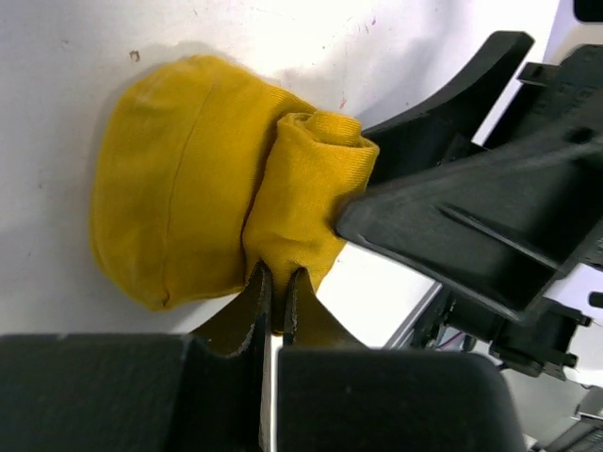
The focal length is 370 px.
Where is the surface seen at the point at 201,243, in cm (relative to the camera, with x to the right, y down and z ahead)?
(-3.5, 0.5, 13.0)

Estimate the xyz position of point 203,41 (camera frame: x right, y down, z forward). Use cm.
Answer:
(-2.9, -5.7, 11.1)

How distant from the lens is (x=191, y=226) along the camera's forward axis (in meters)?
0.125

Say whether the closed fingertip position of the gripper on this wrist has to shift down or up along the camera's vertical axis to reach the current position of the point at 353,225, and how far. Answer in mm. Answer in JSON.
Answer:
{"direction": "up", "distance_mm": 19}

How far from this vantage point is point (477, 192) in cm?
12.4

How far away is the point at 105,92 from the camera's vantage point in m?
0.095

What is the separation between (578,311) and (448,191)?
390mm

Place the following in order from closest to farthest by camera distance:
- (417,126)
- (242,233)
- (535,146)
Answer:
1. (535,146)
2. (242,233)
3. (417,126)

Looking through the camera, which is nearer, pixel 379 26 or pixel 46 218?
pixel 46 218

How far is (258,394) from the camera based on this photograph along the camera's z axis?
6.8 centimetres

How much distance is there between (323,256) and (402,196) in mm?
35

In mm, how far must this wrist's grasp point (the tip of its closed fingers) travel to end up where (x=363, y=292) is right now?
141

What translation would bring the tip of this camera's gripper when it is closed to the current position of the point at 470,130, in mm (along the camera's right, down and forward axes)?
(87, -64, 26)

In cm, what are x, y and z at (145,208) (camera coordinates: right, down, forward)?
(-4.7, -0.6, 11.2)

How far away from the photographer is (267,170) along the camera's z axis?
134 mm

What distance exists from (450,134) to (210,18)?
11.7 centimetres

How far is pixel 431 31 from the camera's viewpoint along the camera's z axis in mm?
224

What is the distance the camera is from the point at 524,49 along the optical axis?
16.6 cm

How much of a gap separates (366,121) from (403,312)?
0.241 m

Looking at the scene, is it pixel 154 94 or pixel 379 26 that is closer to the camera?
pixel 154 94

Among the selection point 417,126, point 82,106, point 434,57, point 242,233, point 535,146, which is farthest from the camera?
point 434,57

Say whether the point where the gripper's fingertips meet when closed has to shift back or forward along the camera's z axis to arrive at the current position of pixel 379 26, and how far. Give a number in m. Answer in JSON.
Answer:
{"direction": "forward", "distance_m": 0.031}

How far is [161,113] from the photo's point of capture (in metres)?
0.105

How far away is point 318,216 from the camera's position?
127mm

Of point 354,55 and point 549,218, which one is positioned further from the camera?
point 354,55

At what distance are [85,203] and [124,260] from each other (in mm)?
20

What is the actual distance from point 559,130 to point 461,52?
185 millimetres
